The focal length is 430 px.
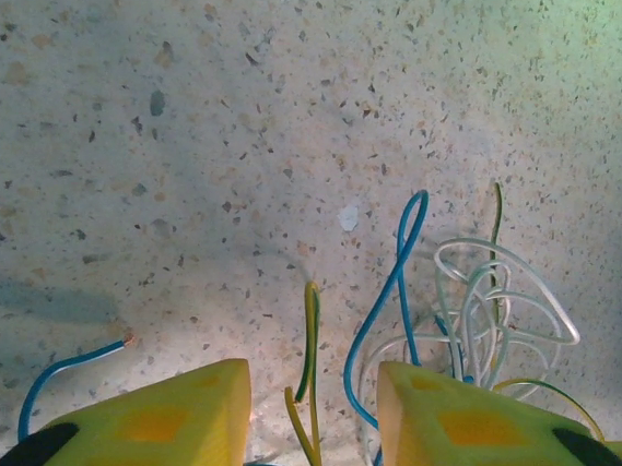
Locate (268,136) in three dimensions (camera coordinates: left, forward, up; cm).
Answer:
(1.1, 11.2, 2.5)

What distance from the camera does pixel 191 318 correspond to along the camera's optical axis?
10.8 centimetres

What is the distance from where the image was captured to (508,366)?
0.197 meters

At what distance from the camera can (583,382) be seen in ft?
0.803

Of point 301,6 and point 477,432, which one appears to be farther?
point 301,6

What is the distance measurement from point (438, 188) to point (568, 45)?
0.099 m

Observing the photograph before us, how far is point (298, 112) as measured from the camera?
0.116 m

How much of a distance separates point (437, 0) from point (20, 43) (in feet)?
0.392

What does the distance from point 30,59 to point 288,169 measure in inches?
2.45

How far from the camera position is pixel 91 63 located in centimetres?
8.7

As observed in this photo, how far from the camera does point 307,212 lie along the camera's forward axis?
122mm

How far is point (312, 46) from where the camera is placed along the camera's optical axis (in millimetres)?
114

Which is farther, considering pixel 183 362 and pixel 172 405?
pixel 183 362

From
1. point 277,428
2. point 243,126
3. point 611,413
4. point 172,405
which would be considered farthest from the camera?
point 611,413

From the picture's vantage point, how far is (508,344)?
0.193 meters

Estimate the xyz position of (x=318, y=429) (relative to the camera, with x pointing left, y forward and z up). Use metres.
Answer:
(-0.002, 0.138, -0.064)

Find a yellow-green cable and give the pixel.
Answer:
(309, 337)

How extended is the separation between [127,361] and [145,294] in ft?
0.055
